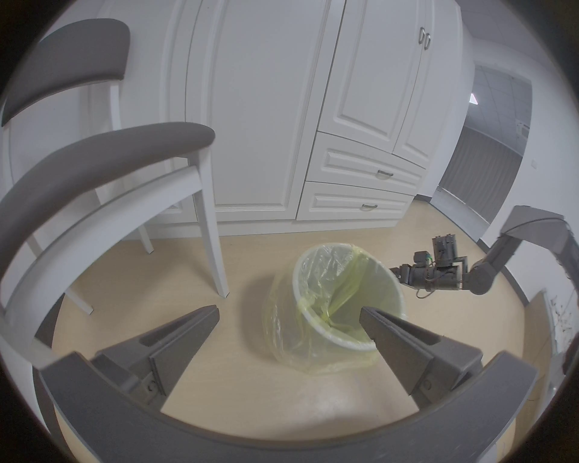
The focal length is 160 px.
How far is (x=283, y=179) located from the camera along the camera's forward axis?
54.6cm

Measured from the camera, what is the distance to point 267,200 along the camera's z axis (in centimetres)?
58.2

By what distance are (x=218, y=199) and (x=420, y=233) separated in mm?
1402

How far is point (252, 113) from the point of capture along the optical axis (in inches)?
14.75

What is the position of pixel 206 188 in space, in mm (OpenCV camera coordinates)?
(-133, -70, 228)

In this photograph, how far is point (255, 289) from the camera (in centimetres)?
48.2

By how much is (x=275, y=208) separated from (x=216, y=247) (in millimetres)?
343

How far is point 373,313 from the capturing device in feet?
0.248

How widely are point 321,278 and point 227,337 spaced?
11.46 inches

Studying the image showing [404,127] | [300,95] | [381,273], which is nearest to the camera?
[381,273]

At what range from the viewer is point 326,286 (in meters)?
0.338

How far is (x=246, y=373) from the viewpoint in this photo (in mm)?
287

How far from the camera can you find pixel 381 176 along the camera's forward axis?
65.0 centimetres

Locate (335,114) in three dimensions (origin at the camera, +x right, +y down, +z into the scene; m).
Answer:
(0.151, -0.387, 0.430)

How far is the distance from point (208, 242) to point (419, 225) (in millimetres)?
1581

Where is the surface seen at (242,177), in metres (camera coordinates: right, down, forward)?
(-0.159, -0.182, 0.496)

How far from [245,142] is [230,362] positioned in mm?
605

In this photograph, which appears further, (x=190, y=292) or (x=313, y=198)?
(x=313, y=198)

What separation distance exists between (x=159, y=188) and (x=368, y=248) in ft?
2.749

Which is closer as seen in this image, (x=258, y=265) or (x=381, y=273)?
(x=381, y=273)

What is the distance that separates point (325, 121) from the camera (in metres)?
0.441

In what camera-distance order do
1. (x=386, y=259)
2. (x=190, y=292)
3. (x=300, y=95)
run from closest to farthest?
(x=300, y=95)
(x=190, y=292)
(x=386, y=259)
